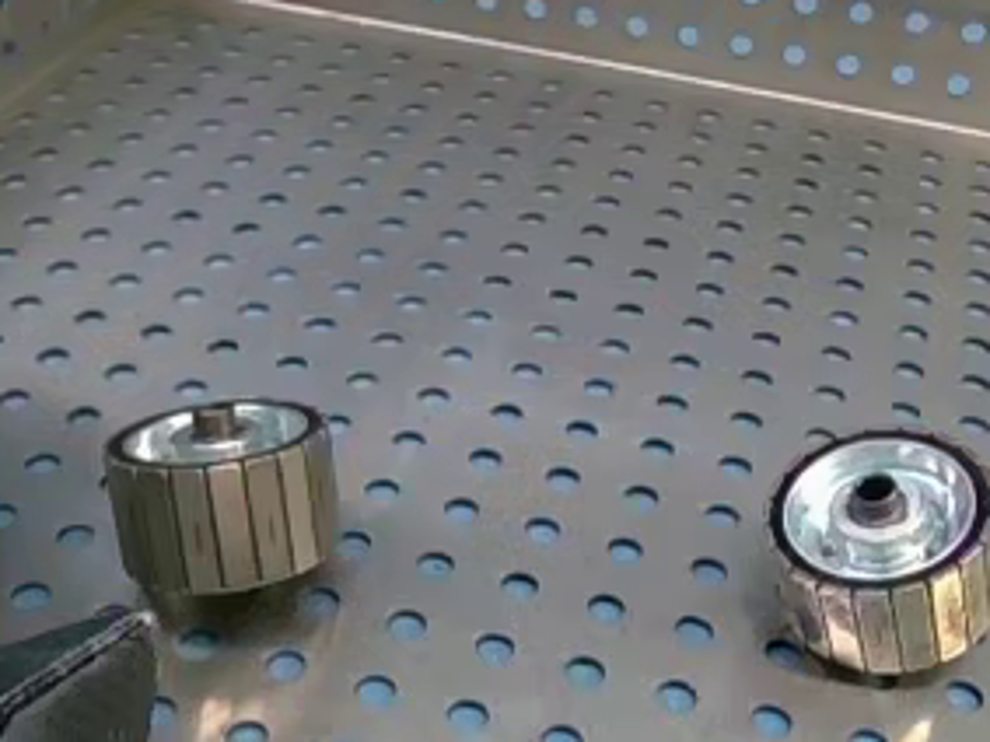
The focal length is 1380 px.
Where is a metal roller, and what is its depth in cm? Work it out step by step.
Position in the image: (229, 502)
Endpoints: (114, 512), (333, 484)
Size in the image = sqrt((333 - 114)^2 + (512 - 484)^2) = 221 px
True size ≈ 3.5 cm
Distance = focal length * true size / size in the image = 1380 * 3.5 / 221 = 21.9 cm
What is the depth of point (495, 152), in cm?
35.1
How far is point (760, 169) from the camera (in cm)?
35.1
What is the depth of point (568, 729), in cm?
21.5
